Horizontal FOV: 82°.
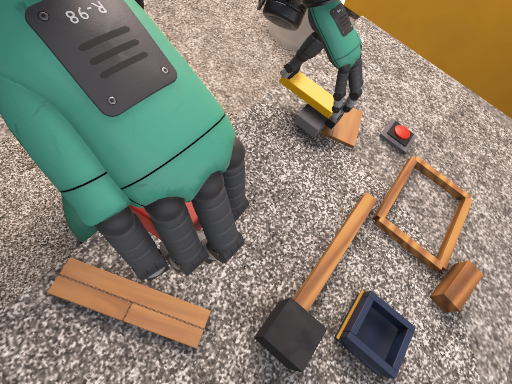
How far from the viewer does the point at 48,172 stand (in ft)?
0.342

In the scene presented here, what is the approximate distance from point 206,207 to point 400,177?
87.0 centimetres

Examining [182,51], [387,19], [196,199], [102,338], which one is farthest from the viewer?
[387,19]

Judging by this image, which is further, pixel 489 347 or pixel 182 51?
pixel 182 51

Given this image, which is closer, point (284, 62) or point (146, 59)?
point (146, 59)

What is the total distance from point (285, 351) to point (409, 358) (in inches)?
13.64

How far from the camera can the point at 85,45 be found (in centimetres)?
9.8

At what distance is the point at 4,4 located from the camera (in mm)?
91

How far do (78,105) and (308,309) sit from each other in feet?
2.078

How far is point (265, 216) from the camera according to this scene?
2.455 feet

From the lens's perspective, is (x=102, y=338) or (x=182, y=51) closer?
(x=102, y=338)

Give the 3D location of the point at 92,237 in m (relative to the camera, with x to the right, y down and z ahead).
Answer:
(-0.351, 0.098, 0.633)

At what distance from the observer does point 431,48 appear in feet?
8.111

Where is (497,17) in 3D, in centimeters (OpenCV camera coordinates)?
(172.1, -124.4, 210.3)

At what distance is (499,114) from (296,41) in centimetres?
148.9

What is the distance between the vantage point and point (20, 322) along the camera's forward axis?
54.0cm

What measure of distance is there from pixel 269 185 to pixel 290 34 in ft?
6.009

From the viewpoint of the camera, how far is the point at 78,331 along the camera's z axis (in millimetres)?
554

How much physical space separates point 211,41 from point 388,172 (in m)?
1.765

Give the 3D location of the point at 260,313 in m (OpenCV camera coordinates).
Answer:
(0.010, 0.264, 0.642)

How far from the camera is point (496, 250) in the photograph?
870mm

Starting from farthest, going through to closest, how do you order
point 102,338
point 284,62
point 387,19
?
point 387,19
point 284,62
point 102,338

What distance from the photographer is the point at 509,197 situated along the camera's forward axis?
38.74 inches
